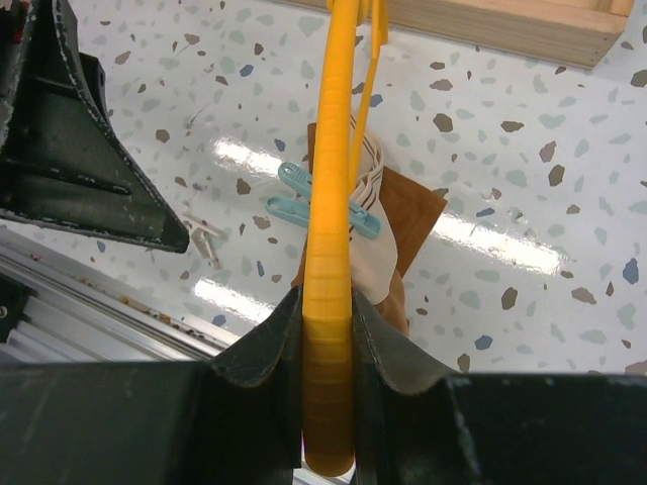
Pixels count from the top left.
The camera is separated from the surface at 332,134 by 12.1 centimeters.
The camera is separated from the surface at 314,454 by 9.9 centimeters.
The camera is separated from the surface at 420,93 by 38.9 centimeters.
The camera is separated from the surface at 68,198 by 18.0 centimeters.
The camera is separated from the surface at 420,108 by 38.8 centimeters.
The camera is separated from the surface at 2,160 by 16.4 centimeters.
